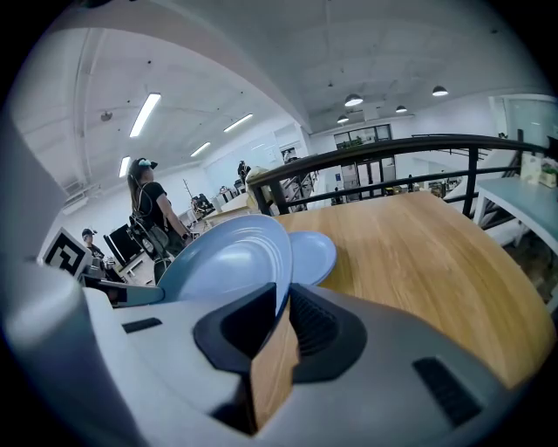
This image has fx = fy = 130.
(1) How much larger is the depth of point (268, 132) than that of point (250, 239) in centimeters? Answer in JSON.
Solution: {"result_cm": 423.9}
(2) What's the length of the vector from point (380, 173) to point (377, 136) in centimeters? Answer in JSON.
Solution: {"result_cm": 175.6}
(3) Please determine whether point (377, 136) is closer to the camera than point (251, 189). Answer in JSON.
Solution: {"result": false}
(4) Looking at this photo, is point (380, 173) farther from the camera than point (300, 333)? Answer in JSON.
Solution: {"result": true}
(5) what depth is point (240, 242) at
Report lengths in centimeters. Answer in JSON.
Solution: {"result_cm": 19.2}
